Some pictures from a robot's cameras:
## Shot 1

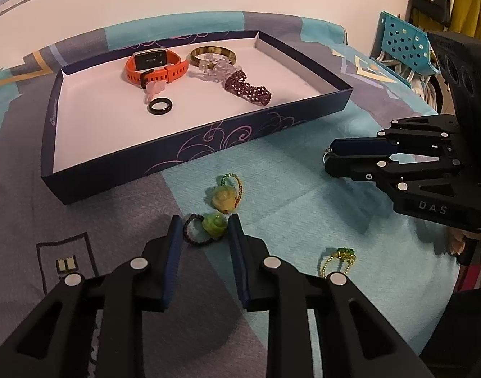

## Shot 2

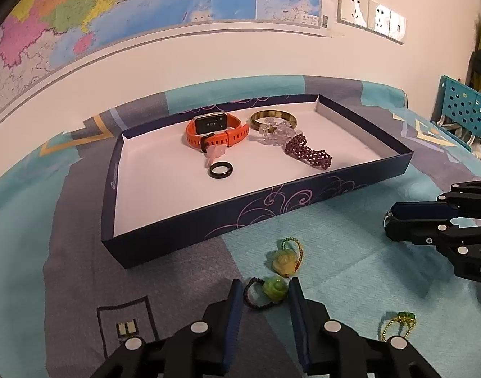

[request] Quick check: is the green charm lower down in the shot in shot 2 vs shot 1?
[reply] yes
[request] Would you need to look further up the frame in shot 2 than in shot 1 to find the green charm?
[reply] no
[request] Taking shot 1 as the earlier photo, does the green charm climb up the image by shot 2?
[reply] no
